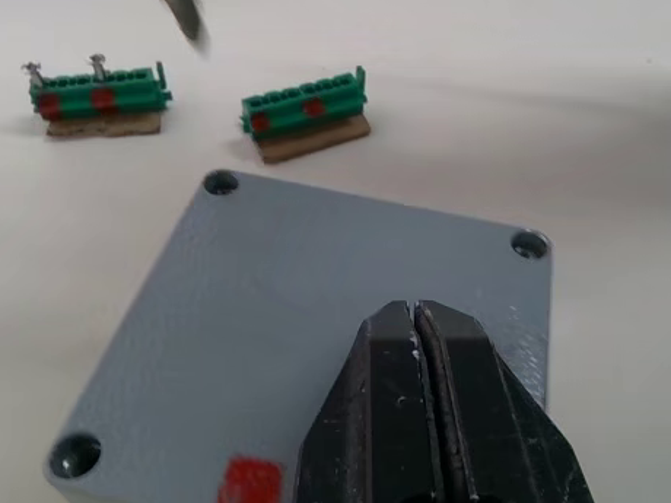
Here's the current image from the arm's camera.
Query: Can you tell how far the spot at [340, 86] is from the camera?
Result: 22.4 cm.
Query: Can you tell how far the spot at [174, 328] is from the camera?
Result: 10.9 cm.
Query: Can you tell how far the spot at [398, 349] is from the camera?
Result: 7.6 cm.
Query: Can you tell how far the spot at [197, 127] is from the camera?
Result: 23.5 cm.
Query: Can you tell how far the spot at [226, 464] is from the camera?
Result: 9.3 cm.
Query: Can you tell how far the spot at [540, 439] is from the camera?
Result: 6.3 cm.
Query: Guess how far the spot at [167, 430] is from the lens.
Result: 9.6 cm.
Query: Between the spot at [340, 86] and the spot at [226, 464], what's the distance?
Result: 16.4 cm.
